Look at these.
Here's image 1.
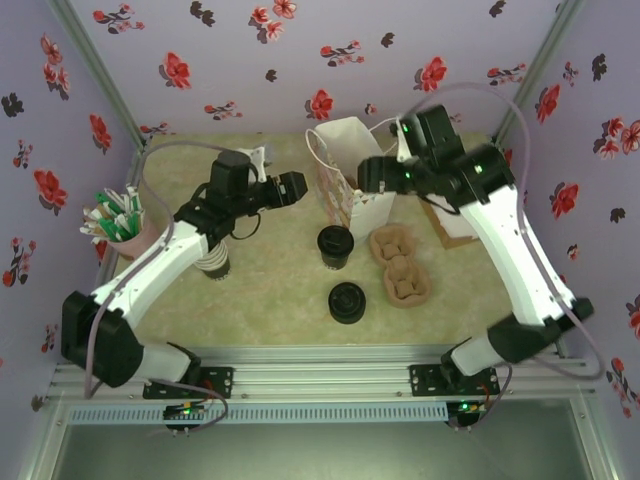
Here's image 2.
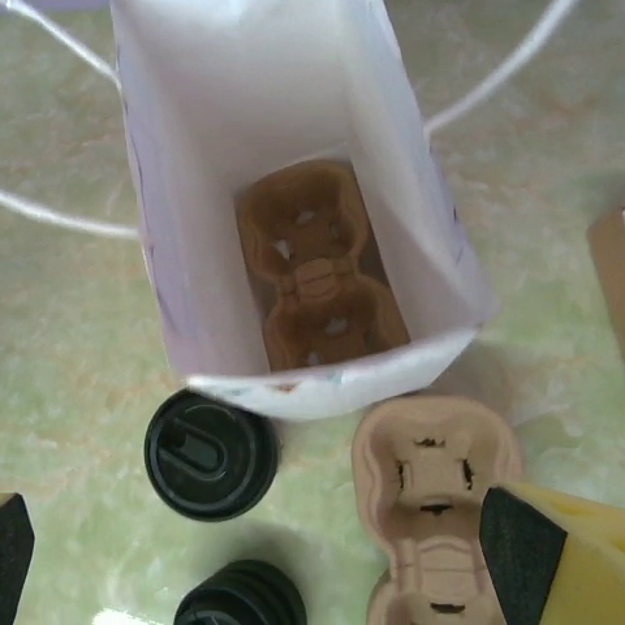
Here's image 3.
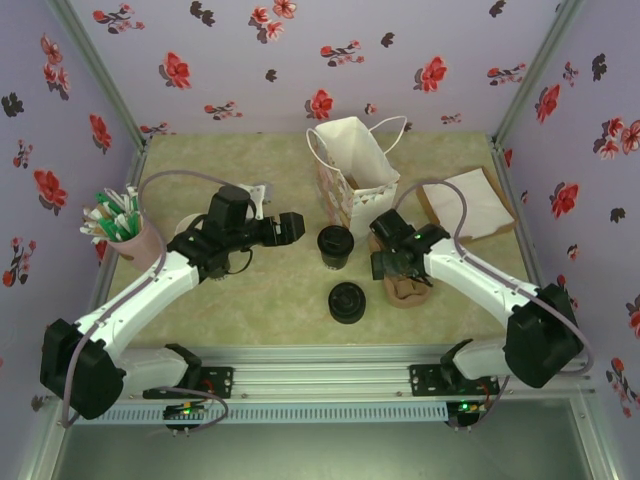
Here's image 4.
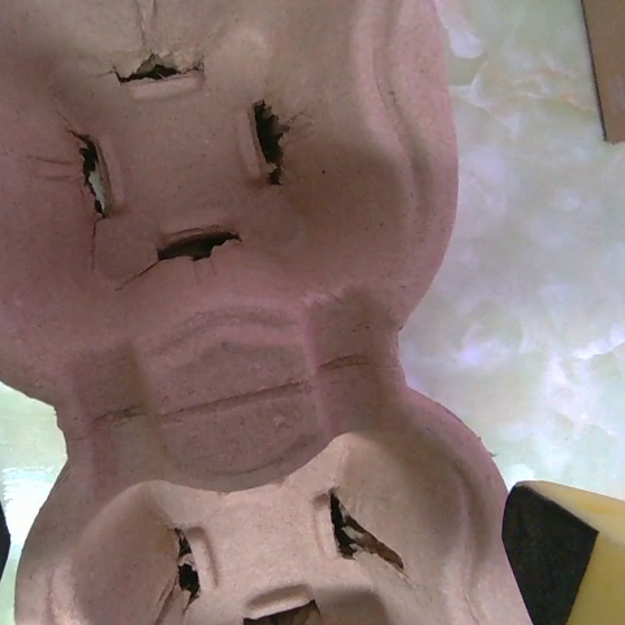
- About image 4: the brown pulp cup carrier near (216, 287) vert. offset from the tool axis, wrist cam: 0.035m up
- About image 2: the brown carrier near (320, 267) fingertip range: 0.337m
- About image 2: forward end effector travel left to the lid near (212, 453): 0.184m
